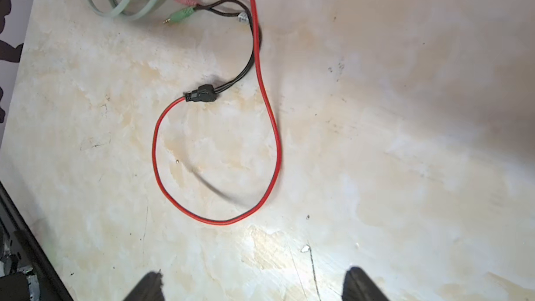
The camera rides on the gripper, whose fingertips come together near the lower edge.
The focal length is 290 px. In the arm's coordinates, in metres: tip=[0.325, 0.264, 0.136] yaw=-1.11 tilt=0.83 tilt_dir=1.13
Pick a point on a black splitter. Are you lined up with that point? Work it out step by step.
Black splitter: pixel (200, 93)
Where the gripper would land if lowered vertically: (351, 222)
Error right in the image: about -0.125 m
Error up in the image: about 0.095 m
Image right, in the arm's axes = (cos(yaw), sin(yaw)) = (cos(-1.11), sin(-1.11)) = (0.445, -0.896)
Image up, in the arm's axes = (-sin(yaw), cos(yaw)) = (0.896, 0.445)
Move = error right * image right + error up * image up = -0.125 * (0.445, -0.896) + 0.095 * (0.896, 0.445) = (0.029, 0.154) m
Target = tip + move = (0.325, 0.264) + (0.029, 0.154) = (0.354, 0.418) m
Distance to move = sqrt(0.029^2 + 0.154^2) = 0.157 m
Lined up (within 0.02 m)? 0.157 >= 0.02, so no
